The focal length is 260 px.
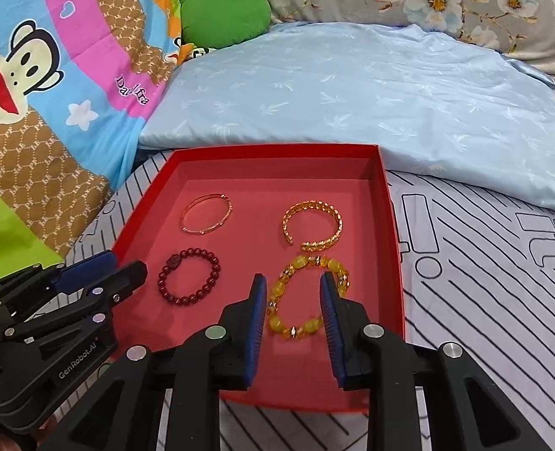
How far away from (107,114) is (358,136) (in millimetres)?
443

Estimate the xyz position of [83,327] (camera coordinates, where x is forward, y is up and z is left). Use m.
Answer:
(0.088, -0.046, 0.088)

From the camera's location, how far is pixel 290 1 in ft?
2.374

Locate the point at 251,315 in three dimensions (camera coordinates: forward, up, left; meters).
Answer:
(0.092, -0.033, 0.010)

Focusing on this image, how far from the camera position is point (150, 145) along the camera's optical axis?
15.26 inches

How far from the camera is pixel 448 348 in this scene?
6.2 centimetres

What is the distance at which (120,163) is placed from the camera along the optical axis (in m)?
0.374

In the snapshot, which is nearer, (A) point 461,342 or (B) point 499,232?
(A) point 461,342

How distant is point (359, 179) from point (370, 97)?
6.50 inches

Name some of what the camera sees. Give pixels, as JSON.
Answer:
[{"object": "yellow bead bracelet", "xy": [310, 297]}]

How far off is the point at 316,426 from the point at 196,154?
0.300 m

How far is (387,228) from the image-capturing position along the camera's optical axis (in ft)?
0.658

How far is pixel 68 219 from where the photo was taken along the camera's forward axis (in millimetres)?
311

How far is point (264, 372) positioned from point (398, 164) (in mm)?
252

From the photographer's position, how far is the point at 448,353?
6.1cm

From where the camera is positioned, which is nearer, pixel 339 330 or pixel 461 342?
pixel 339 330

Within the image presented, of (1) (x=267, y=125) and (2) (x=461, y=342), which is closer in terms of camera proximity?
(2) (x=461, y=342)

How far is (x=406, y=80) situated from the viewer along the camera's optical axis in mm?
390
